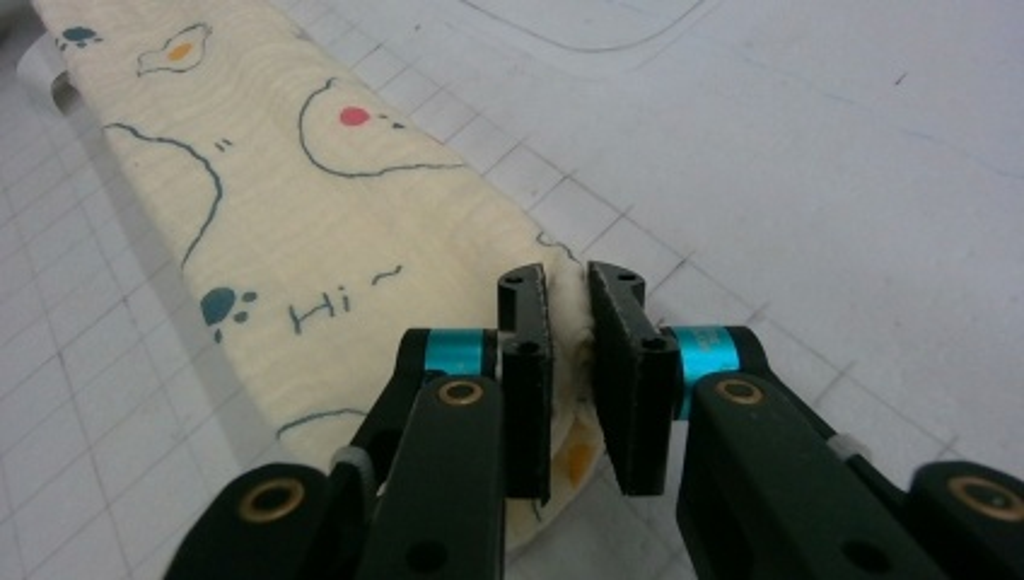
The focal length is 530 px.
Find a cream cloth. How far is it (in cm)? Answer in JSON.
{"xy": [344, 238], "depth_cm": 13.6}
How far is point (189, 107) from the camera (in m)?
0.182
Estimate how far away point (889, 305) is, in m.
0.104
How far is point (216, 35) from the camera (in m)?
0.196
